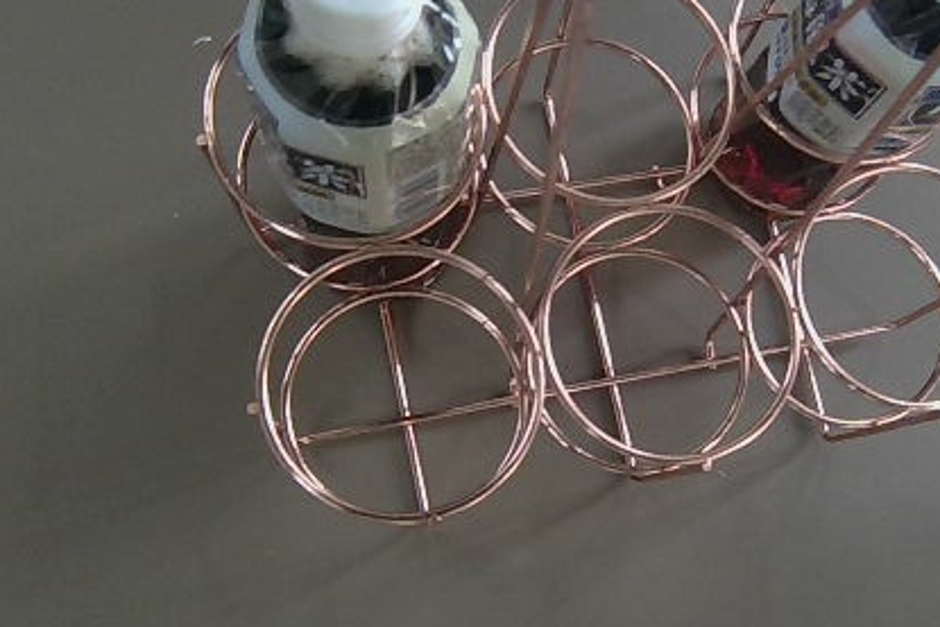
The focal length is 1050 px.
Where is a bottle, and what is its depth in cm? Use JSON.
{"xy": [361, 39], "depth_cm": 24.3}
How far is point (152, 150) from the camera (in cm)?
42.9
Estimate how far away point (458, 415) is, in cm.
43.5
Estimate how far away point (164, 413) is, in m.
0.41
